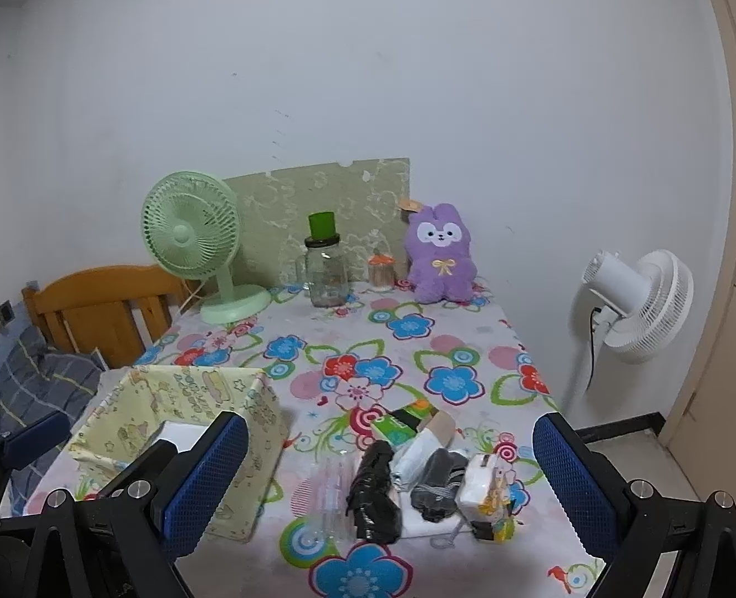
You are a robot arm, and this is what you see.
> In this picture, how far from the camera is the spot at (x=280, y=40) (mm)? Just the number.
594
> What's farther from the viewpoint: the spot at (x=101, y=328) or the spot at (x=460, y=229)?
spot at (x=101, y=328)
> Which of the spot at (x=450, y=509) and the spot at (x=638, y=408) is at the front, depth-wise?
spot at (x=450, y=509)
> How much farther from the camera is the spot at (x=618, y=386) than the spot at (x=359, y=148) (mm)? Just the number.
226
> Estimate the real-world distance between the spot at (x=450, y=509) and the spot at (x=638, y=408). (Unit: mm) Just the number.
1246
